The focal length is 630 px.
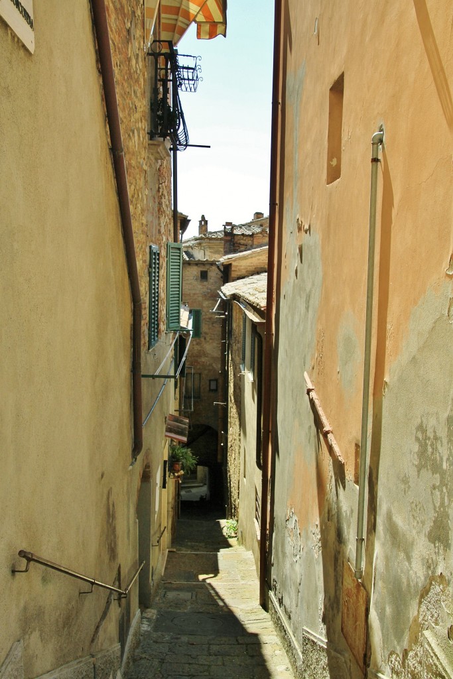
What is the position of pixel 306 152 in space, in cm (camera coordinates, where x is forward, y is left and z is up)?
(647, -83, 192)

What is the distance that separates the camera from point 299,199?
688 centimetres

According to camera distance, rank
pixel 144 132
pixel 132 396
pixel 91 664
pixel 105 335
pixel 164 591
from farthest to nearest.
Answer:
1. pixel 164 591
2. pixel 144 132
3. pixel 132 396
4. pixel 105 335
5. pixel 91 664

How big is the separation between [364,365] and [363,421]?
36cm

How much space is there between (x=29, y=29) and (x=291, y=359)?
15.9 ft

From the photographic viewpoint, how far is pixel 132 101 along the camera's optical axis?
7.56 m

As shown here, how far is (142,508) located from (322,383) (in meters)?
5.10

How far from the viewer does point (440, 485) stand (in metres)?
2.83

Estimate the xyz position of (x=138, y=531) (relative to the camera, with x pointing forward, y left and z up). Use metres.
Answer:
(9.04, 1.27, -2.76)

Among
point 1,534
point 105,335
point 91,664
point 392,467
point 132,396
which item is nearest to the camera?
point 1,534

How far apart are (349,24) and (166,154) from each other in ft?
18.8

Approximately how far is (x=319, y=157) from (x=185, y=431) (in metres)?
8.58

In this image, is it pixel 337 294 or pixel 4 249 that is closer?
pixel 4 249

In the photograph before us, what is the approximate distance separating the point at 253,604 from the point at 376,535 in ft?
22.5

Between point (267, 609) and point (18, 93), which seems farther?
point (267, 609)

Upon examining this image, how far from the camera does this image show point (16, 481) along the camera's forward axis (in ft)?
10.3

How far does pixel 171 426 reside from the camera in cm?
1321

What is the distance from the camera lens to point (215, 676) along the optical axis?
6.71m

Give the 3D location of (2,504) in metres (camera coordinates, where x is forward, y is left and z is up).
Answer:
(2.89, 1.03, -0.76)

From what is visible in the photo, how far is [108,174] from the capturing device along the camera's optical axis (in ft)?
18.8

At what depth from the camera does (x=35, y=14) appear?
11.2ft

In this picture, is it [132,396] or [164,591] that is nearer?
[132,396]

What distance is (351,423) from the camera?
4.54 meters
